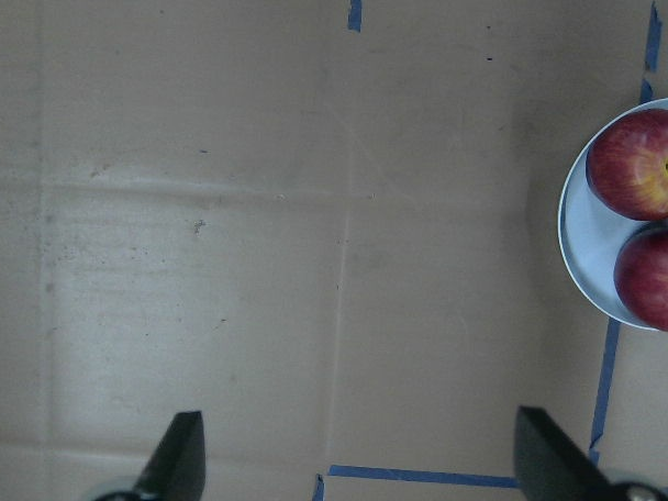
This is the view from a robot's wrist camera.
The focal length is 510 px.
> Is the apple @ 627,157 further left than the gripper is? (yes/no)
no
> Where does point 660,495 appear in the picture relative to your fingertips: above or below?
below
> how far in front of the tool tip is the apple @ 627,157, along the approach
19.8 cm
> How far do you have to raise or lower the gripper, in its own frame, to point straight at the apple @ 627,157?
9.3 cm up
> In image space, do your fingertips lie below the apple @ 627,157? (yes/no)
yes
